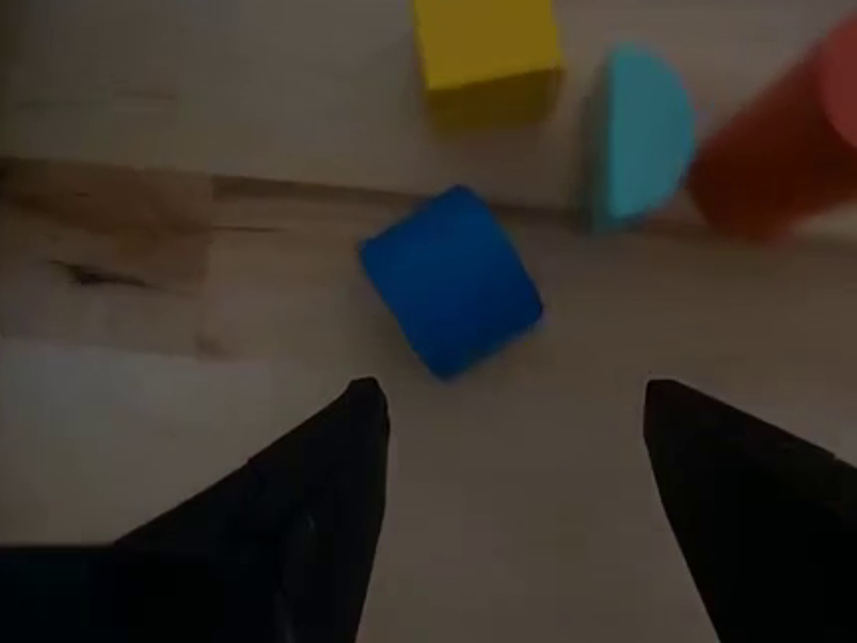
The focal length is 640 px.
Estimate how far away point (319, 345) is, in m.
0.16
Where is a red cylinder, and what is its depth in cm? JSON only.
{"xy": [848, 111], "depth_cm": 9.8}
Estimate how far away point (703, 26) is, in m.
0.16
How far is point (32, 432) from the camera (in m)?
0.16
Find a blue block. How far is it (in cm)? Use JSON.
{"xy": [452, 281], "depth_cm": 13.3}
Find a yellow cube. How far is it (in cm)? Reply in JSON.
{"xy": [481, 12], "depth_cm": 13.1}
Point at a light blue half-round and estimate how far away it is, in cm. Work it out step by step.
Location: (640, 129)
Edges: (631, 223), (646, 48)
Size in pixels = sqrt((646 - 631)**2 + (223 - 48)**2) = 176 px
True size ~ 3.7 cm
Distance = focal length * true size / size in pixels = 640 * 3.7 / 176 = 13.5 cm
